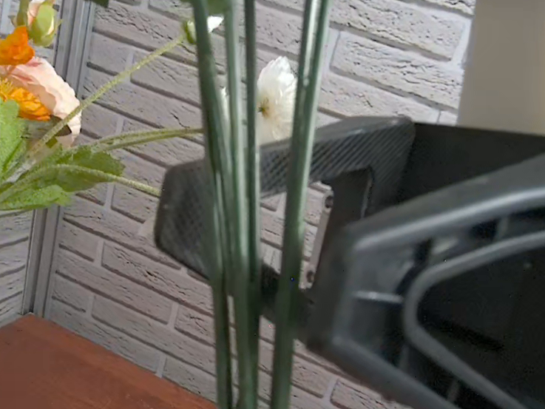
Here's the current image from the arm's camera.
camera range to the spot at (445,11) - 61.5 centimetres
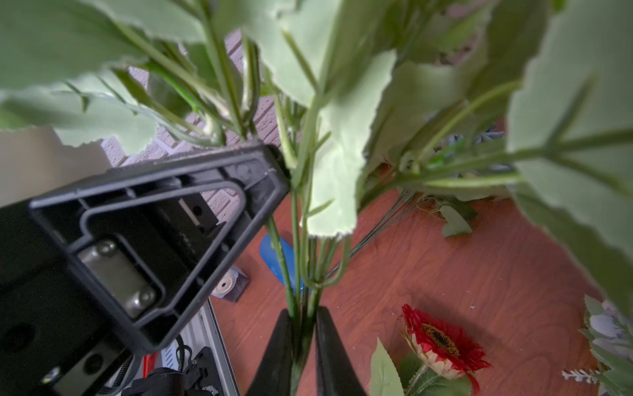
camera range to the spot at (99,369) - 8.2 centimetres
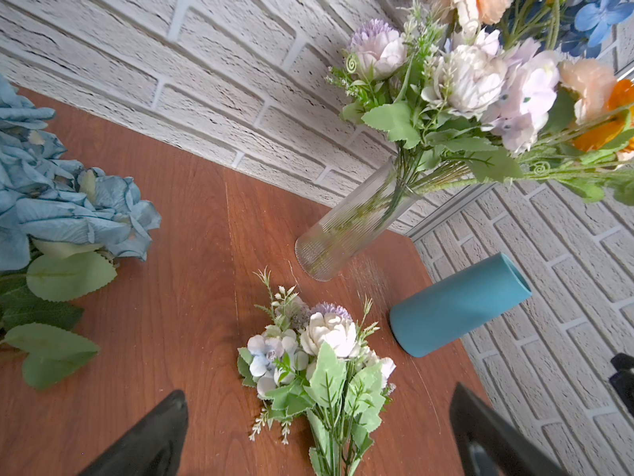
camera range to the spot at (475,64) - 21.4 centimetres
